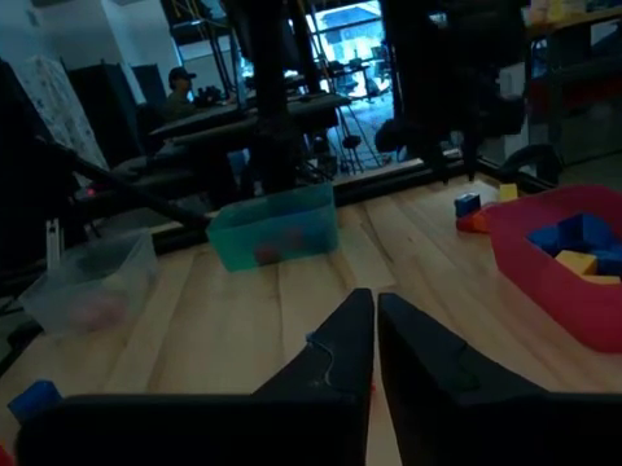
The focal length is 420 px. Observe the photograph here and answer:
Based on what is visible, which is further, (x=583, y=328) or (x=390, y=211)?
(x=390, y=211)

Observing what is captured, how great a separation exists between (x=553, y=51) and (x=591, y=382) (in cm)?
315.3

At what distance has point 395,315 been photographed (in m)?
0.088

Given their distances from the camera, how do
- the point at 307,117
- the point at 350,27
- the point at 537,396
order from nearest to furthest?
the point at 537,396 → the point at 307,117 → the point at 350,27

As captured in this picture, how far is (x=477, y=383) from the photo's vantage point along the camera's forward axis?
59 millimetres

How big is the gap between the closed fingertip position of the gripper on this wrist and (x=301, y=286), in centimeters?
42.2

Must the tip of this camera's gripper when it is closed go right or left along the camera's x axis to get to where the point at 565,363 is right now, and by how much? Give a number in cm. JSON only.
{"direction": "right", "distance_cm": 17.6}

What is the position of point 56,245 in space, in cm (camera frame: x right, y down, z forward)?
(-40.3, 2.0, 69.3)

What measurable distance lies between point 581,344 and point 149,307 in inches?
19.78

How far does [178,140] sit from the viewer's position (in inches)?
42.59

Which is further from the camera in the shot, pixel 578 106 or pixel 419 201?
pixel 578 106

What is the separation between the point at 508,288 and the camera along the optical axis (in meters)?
0.413

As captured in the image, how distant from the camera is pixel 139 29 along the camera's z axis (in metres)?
5.013

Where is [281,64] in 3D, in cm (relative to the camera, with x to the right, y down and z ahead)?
(-4.3, -25.7, 64.6)

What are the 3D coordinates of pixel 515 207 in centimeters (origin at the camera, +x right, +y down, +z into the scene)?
(22.0, -2.7, 44.2)

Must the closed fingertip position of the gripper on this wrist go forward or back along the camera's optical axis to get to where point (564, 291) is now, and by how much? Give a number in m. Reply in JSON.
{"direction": "forward", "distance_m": 0.212}

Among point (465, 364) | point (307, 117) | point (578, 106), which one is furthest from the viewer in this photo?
point (578, 106)

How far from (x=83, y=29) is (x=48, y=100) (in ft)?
5.119

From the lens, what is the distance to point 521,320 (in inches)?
14.33

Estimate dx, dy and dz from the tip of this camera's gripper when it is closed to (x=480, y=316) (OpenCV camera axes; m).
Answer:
(0.141, 0.059, 0.277)

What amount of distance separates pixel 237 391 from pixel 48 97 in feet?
14.570

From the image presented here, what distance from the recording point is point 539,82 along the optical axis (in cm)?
288.9

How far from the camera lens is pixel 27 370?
506 mm

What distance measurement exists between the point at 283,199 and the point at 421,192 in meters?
0.245

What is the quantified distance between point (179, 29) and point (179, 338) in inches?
202.44

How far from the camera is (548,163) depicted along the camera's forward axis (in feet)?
2.198

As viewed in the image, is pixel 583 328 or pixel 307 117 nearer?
pixel 583 328
